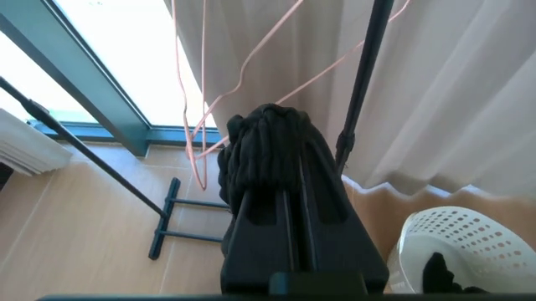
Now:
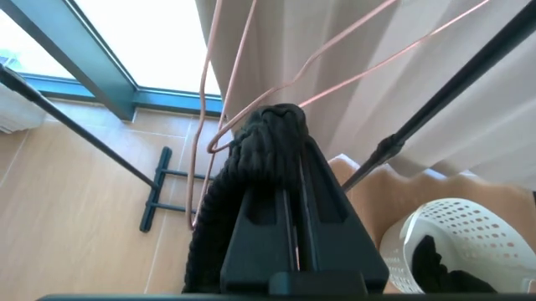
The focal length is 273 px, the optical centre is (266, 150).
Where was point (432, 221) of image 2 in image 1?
[438, 237]
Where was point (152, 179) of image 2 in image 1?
[162, 208]
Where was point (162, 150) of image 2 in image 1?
[171, 181]
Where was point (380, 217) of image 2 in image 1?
[386, 237]
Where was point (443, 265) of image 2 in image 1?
[456, 283]
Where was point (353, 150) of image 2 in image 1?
[350, 170]
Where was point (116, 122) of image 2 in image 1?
[132, 158]
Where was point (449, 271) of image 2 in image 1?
[463, 289]
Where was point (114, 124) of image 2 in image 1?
[129, 161]
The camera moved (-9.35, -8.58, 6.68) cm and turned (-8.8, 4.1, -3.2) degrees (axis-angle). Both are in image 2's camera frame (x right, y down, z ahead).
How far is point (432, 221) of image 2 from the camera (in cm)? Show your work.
Match in image 1: (438, 237)
Lens distortion: small
Without the rotation = (438, 237) rotated by (8.8, -4.1, 3.2) degrees = (403, 198)
Disparity in x = 403 - 432 = -29 px
Pixels from centre = 403 - 266 = 137 px
Depth = (focal length * move right - pixels from centre * move ahead) / disparity = (273 * (-9.35) - 137 * 6.68) / (-29) = (-2552.55 - 915.16) / (-29) = -3467.71 / (-29) = 119.6 cm
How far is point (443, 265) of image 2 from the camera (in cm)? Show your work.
Match in image 1: (456, 283)
Lens distortion: small
Without the rotation = (456, 283) rotated by (8.8, -4.1, 3.2) degrees = (412, 239)
Disparity in x = 412 - 443 = -31 px
Pixels from centre = 412 - 266 = 146 px
Depth = (focal length * move right - pixels from centre * move ahead) / disparity = (273 * (-9.35) - 146 * 6.68) / (-31) = (-2552.55 - 975.28) / (-31) = -3527.83 / (-31) = 113.8 cm
